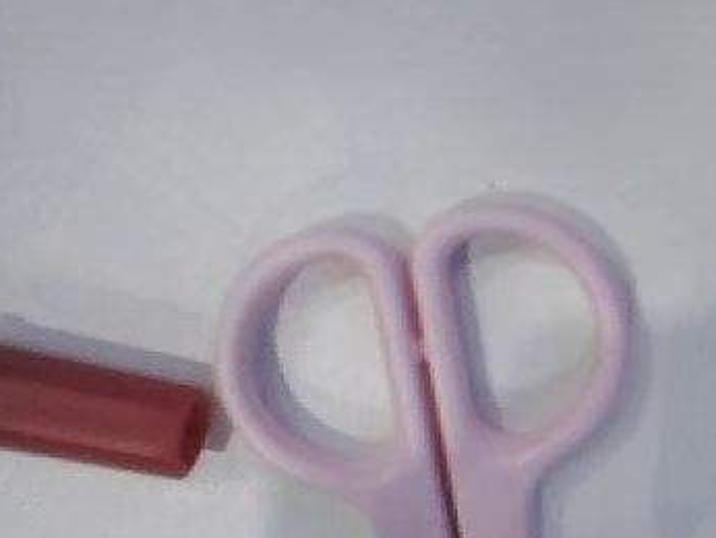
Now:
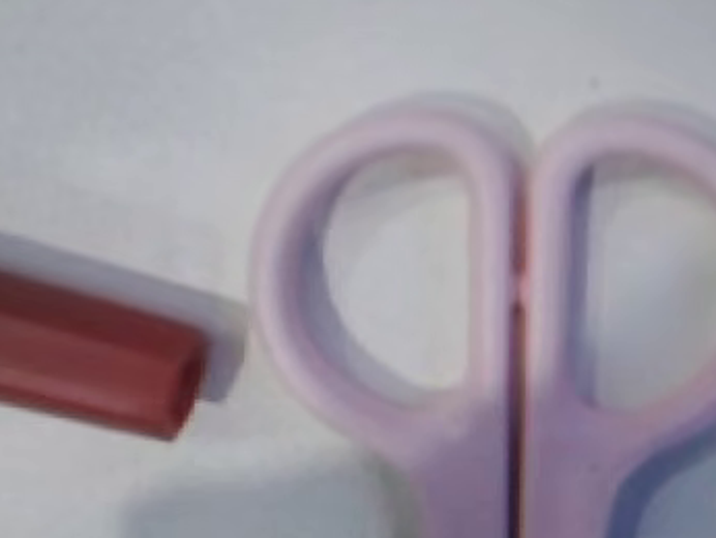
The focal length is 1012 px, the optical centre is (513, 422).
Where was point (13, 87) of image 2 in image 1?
[55, 219]
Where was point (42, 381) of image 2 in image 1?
[80, 435]
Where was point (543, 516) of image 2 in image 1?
[477, 521]
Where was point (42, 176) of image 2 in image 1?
[78, 284]
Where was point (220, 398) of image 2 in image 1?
[220, 447]
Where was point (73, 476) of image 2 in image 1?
[107, 518]
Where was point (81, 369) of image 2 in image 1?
[109, 424]
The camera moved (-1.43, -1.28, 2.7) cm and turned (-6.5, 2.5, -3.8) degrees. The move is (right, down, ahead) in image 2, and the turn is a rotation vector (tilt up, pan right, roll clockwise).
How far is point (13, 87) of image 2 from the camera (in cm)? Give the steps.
Match in image 1: (55, 219)
Lens distortion: small
With the camera's turn undone = (55, 219) rotated by (6.5, -2.5, 3.8) degrees = (4, 57)
Disparity in y = 57 - 87 = -30 px
Pixels from centre = 57 - 422 = -365 px
Depth = (focal length * move down - pixels from centre * move ahead) / disparity = (1012 * (-1.28) - (-365) * 2.7) / (-30) = (-1295.36 - (-985.5)) / (-30) = -309.86 / (-30) = 10.3 cm
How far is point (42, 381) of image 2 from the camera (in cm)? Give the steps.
Match in image 1: (80, 435)
Lens distortion: small
With the camera's turn undone = (80, 435) rotated by (6.5, -2.5, 3.8) degrees = (28, 288)
Disparity in y = 288 - 381 = -93 px
Pixels from centre = 288 - 422 = -134 px
Depth = (focal length * move down - pixels from centre * move ahead) / disparity = (1012 * (-1.28) - (-134) * 2.7) / (-93) = (-1295.36 - (-361.8)) / (-93) = -933.56 / (-93) = 10.0 cm
